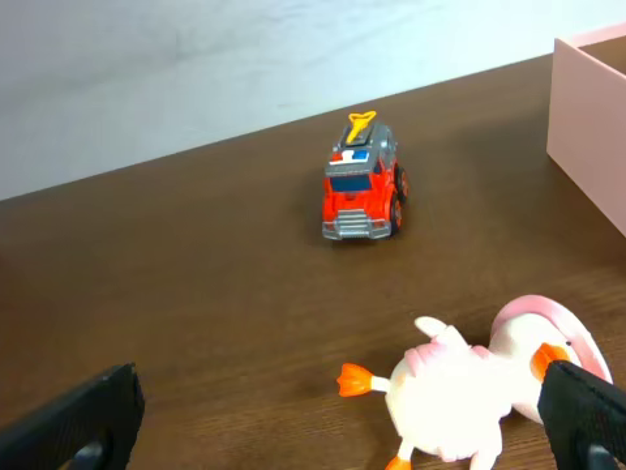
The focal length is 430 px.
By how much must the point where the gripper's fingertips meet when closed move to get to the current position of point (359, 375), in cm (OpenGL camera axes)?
(1.7, -3.6, -11.4)

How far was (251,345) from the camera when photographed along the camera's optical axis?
30.3 cm

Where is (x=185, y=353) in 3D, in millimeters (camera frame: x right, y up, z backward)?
(-92, -86, -316)

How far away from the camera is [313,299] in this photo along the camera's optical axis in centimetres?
32.0

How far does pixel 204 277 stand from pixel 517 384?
0.890 feet

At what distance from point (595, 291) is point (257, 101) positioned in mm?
468

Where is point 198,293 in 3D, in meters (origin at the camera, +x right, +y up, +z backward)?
(-0.096, -0.049, -0.366)

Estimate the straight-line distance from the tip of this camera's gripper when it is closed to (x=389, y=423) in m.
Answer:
0.155

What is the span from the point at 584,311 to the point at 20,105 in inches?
27.03

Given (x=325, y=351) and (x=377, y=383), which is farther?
(x=325, y=351)

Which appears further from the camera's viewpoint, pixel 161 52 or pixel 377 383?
pixel 161 52

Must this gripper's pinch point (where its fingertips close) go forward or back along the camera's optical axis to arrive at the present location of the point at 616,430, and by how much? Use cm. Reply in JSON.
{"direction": "back", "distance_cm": 2.8}

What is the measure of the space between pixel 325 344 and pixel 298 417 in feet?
0.170

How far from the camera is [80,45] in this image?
542 millimetres

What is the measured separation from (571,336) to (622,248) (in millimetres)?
127

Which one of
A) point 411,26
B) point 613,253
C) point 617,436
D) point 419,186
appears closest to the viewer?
point 617,436

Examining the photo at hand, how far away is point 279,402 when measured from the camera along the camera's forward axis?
10.23 inches

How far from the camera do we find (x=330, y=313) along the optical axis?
0.996 feet

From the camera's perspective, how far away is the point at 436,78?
562mm

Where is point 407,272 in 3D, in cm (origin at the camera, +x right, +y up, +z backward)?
(7.1, -2.8, -31.4)

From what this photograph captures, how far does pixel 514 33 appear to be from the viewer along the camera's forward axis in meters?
0.526

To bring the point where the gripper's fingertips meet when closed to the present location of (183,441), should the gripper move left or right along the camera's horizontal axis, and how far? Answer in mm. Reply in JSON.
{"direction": "left", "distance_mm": 84}

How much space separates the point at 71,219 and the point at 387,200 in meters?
0.422

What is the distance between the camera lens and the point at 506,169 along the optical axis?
1.230 feet

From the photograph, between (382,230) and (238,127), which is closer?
(382,230)

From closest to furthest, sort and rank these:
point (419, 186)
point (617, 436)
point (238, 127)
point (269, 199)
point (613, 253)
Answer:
point (617, 436) → point (613, 253) → point (419, 186) → point (269, 199) → point (238, 127)

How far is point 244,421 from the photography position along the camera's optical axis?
0.258 metres
